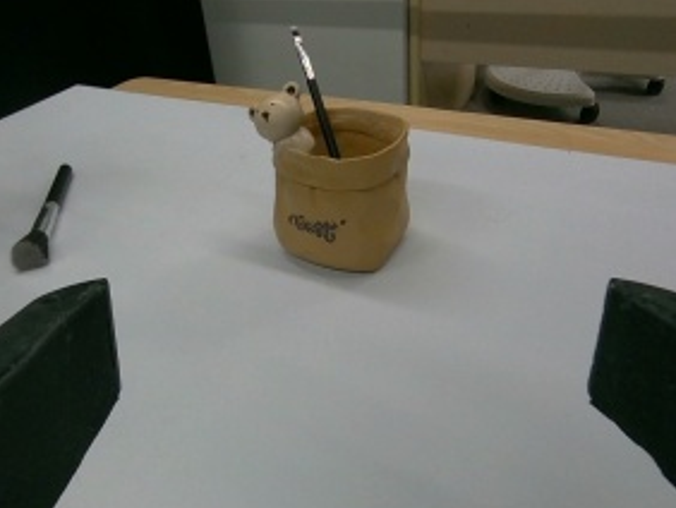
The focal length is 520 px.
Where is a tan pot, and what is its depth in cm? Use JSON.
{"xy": [341, 195], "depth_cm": 28.0}
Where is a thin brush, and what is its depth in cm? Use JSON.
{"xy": [315, 87], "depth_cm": 31.7}
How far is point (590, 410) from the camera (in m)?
0.222
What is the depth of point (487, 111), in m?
1.890
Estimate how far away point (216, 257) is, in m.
0.344
